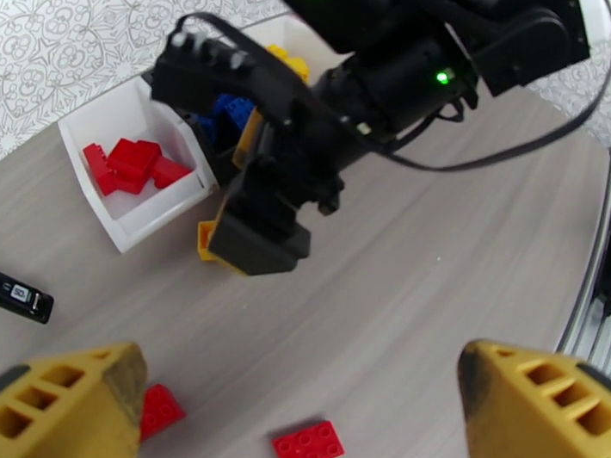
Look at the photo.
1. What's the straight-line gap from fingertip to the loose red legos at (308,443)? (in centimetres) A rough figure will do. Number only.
18
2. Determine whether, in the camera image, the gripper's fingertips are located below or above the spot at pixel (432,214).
below
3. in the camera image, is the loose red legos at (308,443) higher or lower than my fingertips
lower
